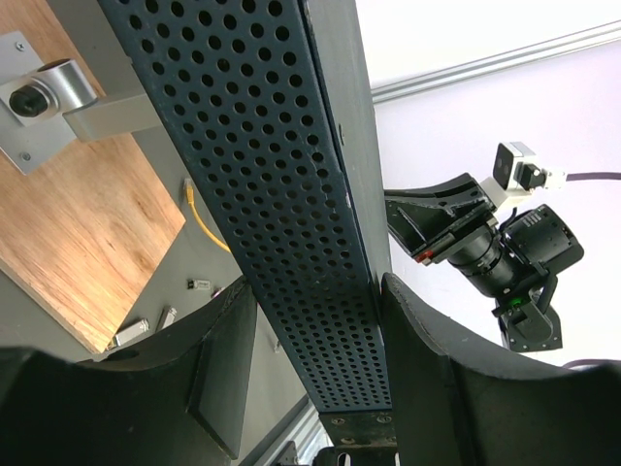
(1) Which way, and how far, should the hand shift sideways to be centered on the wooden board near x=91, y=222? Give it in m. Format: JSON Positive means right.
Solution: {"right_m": -0.235}
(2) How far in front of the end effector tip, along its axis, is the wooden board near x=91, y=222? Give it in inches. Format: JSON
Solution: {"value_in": 6.9}
